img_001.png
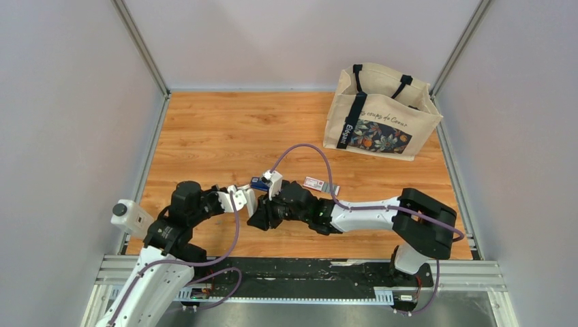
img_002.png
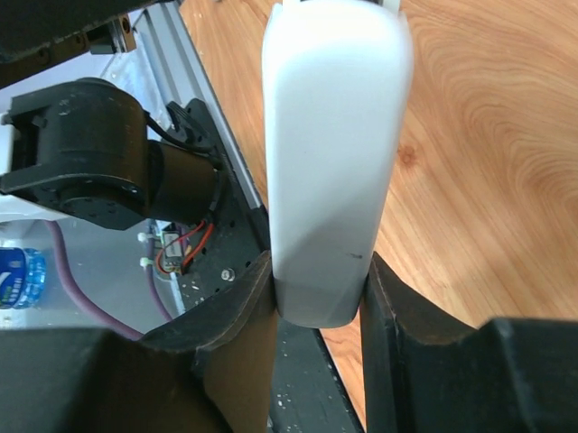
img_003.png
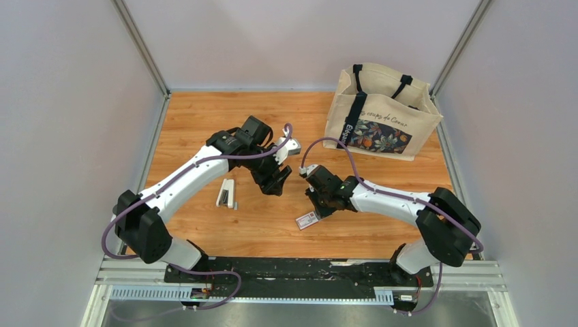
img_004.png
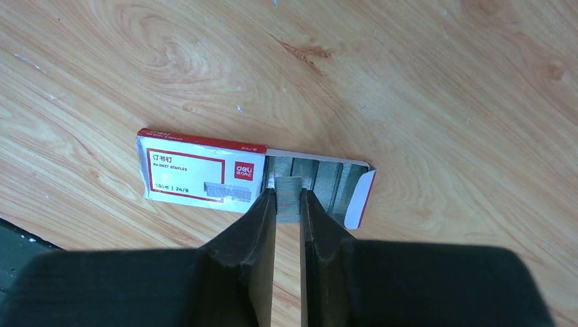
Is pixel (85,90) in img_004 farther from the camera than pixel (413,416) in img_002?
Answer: yes
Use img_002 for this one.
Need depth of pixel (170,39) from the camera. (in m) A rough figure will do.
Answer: 0.46 meters
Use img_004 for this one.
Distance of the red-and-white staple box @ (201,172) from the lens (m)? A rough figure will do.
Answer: 0.16 meters
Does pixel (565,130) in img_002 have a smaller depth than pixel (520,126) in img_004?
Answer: no
